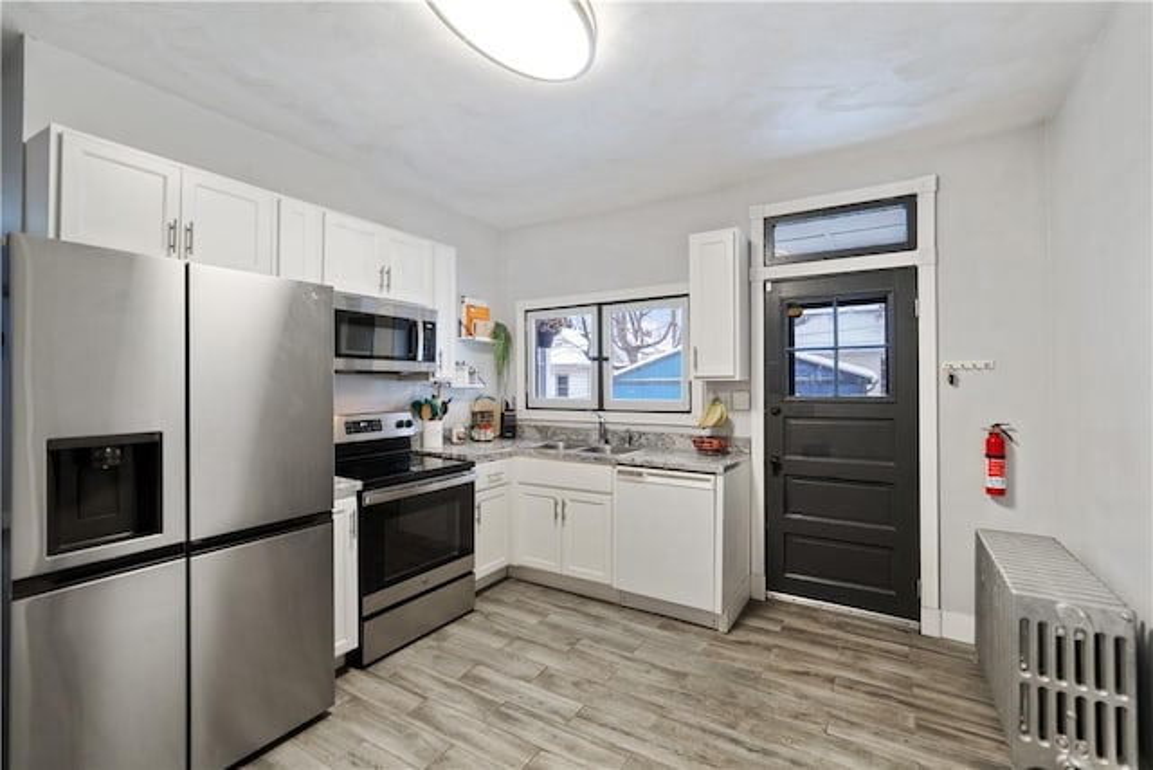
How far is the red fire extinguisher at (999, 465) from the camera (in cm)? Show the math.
Edge pixels: (998, 423), (998, 498)
Actual size ~ 38.5 cm
Apparent size = 498 - 423 = 75 px
Focal length ~ 530 px
Depth = focal length * actual size / apparent size = 530 * 38.5 / 75 = 272.1 cm
